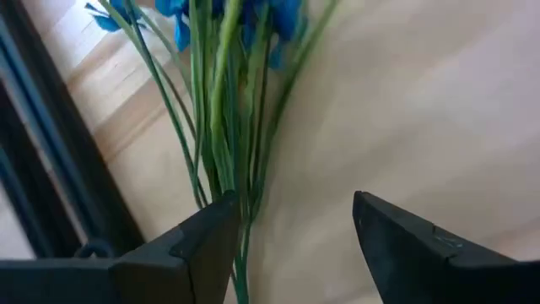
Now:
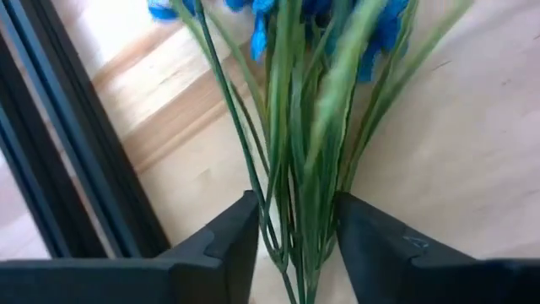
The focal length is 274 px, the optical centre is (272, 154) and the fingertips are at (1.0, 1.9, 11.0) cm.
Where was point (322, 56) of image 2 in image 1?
[241, 49]
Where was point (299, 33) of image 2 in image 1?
[213, 28]
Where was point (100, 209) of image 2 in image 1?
[74, 196]
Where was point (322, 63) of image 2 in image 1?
[242, 57]
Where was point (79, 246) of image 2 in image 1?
[57, 234]
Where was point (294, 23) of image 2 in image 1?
[207, 19]
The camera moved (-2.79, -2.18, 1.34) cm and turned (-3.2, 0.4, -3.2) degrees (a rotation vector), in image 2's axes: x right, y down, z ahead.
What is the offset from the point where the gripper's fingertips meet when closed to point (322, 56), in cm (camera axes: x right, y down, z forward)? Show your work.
Match in image 1: (241, 49)
Lens distortion: small
Without the rotation = (241, 49) rotated by (3.2, -0.4, 3.2) degrees = (245, 29)
Shift in x = 245 − 322 = -77 px
Pixels from centre = 245 − 272 = -27 px
Depth = (focal length × move right − pixels from centre × move ahead) / shift = (274 × (-2.79) − (-27) × 1.34) / (-77) = (-764.46 − (-36.18)) / (-77) = -728.28 / (-77) = 9.5 cm
Right of the camera = (x − centre x) × depth / focal length = (322 − 272) × 9.5 / 274 = 1.7 cm
Down from the camera = (y − centre y) × depth / focal length = (56 − 154) × 9.5 / 274 = -3.4 cm
Offset = (right, down, depth) − fingertips = (1.7, -3.4, 9.5) − (1.0, 1.9, 11.0) = (0.7, -5.3, -1.5) cm
If I closed now, would that point be between the fingertips? no
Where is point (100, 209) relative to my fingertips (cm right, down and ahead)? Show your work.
Match in image 1: (74, 196)
Lens distortion: small
Without the rotation = (74, 196) rotated by (3.2, -0.4, 3.2) degrees = (71, 170)
Shift in y = 170 − 209 = -39 px
Pixels from centre = 170 − 154 = 16 px
Depth = (focal length × move down − pixels from centre × move ahead) / shift = (274 × (-2.18) − 16 × 1.34) / (-39) = (-597.32 − 21.44) / (-39) = -618.76 / (-39) = 15.9 cm
Right of the camera = (x − centre x) × depth / focal length = (100 − 272) × 15.9 / 274 = -10.0 cm
Down from the camera = (y − centre y) × depth / focal length = (209 − 154) × 15.9 / 274 = 3.2 cm
Offset = (right, down, depth) − fingertips = (-10.0, 3.2, 15.9) − (1.0, 1.9, 11.0) = (-11.0, 1.3, 4.9) cm
If I closed now, would that point be between the fingertips? no
